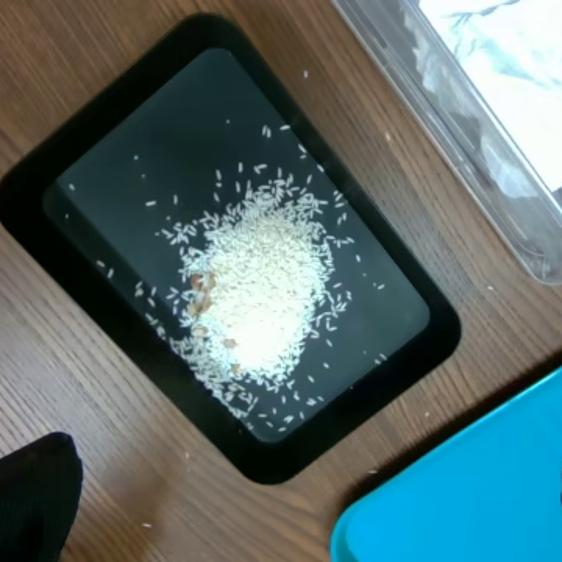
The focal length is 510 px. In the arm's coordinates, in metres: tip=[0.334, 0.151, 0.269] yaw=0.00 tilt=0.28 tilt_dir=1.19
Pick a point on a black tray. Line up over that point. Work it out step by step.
Black tray: pixel (141, 153)
Where the gripper would land: (284, 256)
Offset right in the image ~ -0.097 m
Offset up in the image ~ 0.071 m
Image right, in the arm's axes = (cos(yaw), sin(yaw)) = (cos(0.00), sin(0.00)) = (1.000, 0.000)
Image up, in the arm's axes = (-sin(yaw), cos(yaw)) = (0.000, 1.000)
Move = offset right * image right + offset up * image up = -0.097 * (1.000, 0.000) + 0.071 * (0.000, 1.000) = (-0.097, 0.071) m
New position = tip + move = (0.334, 0.151) + (-0.097, 0.071) = (0.237, 0.222) m
Length of the move = sqrt((-0.097)**2 + 0.071**2) = 0.120 m
Lined up before moving (within 0.02 m)? 0.120 >= 0.02, so no
